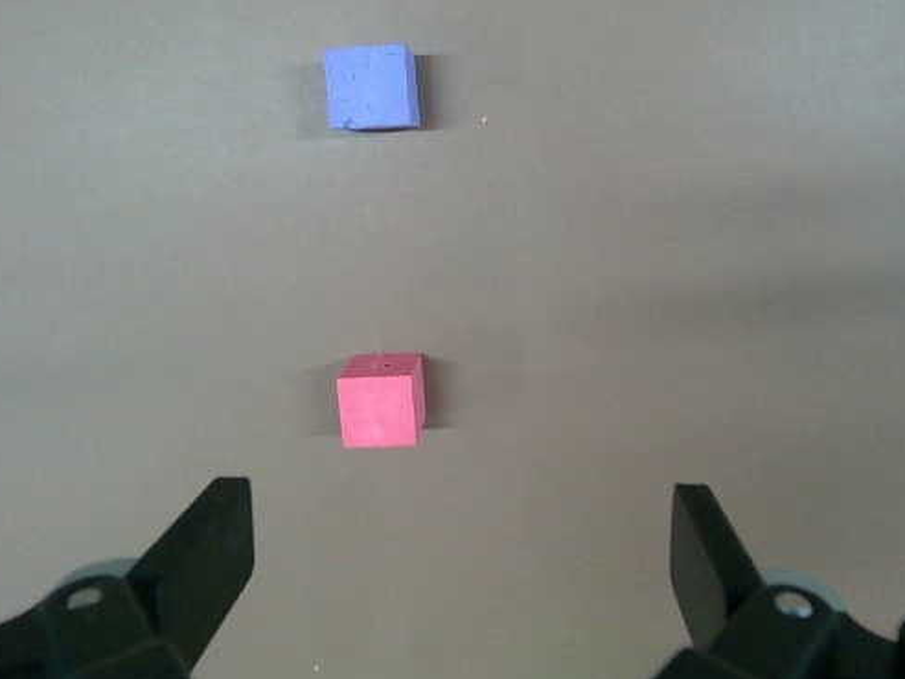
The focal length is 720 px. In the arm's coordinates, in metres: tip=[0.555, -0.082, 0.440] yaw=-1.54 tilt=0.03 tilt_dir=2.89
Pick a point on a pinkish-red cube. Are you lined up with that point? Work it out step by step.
Pinkish-red cube: pixel (381, 385)
Going straight down, the gripper lands at: (500, 268)
Error right in the picture ≈ -0.095 m
Error up in the picture ≈ -0.084 m
Picture right, in the arm's axes = (cos(yaw), sin(yaw)) = (cos(-1.54), sin(-1.54)) = (0.031, -1.000)
Picture up, in the arm's axes = (-sin(yaw), cos(yaw)) = (1.000, 0.031)
Move = error right · picture right + error up · picture up = -0.095 · (0.031, -1.000) + (-0.084) · (1.000, 0.031) = (-0.087, 0.092) m
Goal = tip + move = (0.555, -0.082) + (-0.087, 0.092) = (0.468, 0.010) m
Length of the move = √((-0.087)² + 0.092²) = 0.127 m
Lined up (within 0.02 m)? 0.127 ≥ 0.02, so no
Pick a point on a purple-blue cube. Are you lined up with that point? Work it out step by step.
Purple-blue cube: pixel (368, 80)
Going straight down, the gripper lands at: (500, 268)
Error right in the picture ≈ -0.094 m
Error up in the picture ≈ 0.151 m
Picture right, in the arm's axes = (cos(yaw), sin(yaw)) = (cos(-1.54), sin(-1.54)) = (0.031, -1.000)
Picture up, in the arm's axes = (-sin(yaw), cos(yaw)) = (1.000, 0.031)
Move = error right · picture right + error up · picture up = -0.094 · (0.031, -1.000) + 0.151 · (1.000, 0.031) = (0.148, 0.099) m
Goal = tip + move = (0.555, -0.082) + (0.148, 0.099) = (0.703, 0.017) m
Length of the move = √(0.148² + 0.099²) = 0.178 m
Lined up (within 0.02 m)? 0.178 ≥ 0.02, so no
